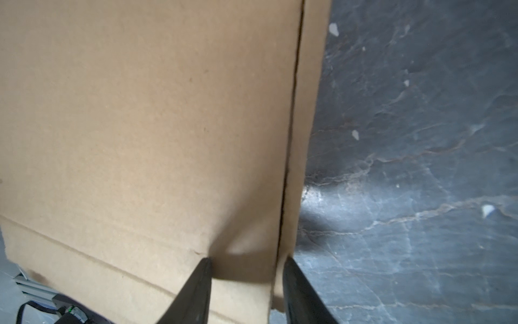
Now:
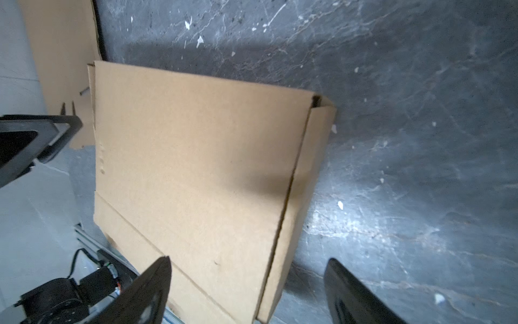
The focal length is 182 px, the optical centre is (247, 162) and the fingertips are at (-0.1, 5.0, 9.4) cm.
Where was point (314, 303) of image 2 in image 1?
[337, 266]
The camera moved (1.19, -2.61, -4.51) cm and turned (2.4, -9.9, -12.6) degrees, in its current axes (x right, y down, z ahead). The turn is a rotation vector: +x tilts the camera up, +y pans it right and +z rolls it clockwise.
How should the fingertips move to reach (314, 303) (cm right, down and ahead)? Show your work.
In image 1: (337, 266)
Lens distortion: small
With the camera's turn undone = (337, 266) rotated by (-2.4, 9.9, 12.6) degrees = (353, 311)
Disparity in x = 353 - 314 = 39 px
Pixels from centre = 353 - 247 = 106 px
Depth = (focal length · move right - pixels from centre · move ahead) / disparity = (182 · 1.19 - 106 · (-4.51)) / 39 = (216.58 - (-478.06)) / 39 = 694.64 / 39 = 17.8 cm
Right of the camera ≈ 6.6 cm
Down from the camera ≈ 13.0 cm
From the fingertips = (right, down, depth) - fingertips = (6.6, 13.0, 17.8) - (-0.1, 5.0, 9.4) = (6.7, 8.0, 8.4) cm
Between the fingers? no
